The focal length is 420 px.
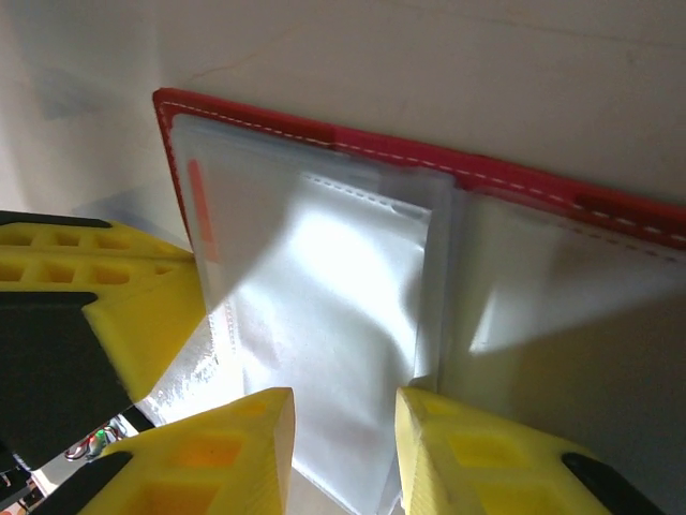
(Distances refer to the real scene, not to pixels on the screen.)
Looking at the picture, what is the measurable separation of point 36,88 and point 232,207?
0.452 ft

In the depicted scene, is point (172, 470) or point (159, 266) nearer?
point (172, 470)

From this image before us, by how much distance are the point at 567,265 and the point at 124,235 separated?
125 mm

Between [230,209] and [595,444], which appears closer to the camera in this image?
[595,444]

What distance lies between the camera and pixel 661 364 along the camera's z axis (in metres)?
0.061

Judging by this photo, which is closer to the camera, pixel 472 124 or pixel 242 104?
pixel 472 124

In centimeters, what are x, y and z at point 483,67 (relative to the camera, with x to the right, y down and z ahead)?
(2.1, -2.7, 6.0)

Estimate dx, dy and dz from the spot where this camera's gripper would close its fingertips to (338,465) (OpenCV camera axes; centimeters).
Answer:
(-0.2, 2.5, 2.5)

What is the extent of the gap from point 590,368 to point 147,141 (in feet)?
0.429

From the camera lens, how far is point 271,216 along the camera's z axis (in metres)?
0.088

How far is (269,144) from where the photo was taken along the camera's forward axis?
0.085m

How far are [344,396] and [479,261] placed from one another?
0.051m

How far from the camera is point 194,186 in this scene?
102 mm

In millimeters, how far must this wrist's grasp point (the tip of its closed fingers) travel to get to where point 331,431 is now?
24

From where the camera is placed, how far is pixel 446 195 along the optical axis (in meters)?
0.066

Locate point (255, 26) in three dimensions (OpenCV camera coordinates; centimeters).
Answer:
(-1.7, -4.6, 8.4)

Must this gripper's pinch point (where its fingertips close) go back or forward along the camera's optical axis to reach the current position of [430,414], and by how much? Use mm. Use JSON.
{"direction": "back", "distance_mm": 17}

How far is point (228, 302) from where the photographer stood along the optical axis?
0.118 meters

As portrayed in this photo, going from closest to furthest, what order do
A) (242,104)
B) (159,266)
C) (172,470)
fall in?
(172,470), (242,104), (159,266)

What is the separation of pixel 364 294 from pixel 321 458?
0.221 ft

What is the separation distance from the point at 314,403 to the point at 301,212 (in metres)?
0.056

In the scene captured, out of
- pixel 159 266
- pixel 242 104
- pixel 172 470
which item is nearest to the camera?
pixel 172 470

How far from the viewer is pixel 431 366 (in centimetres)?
8.3

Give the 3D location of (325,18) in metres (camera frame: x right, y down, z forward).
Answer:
(-0.003, -0.042, 0.073)

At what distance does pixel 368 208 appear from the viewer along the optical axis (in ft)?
0.236

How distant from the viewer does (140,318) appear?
110 millimetres

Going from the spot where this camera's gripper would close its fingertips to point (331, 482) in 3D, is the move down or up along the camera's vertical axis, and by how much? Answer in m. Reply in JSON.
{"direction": "down", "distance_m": 0.033}
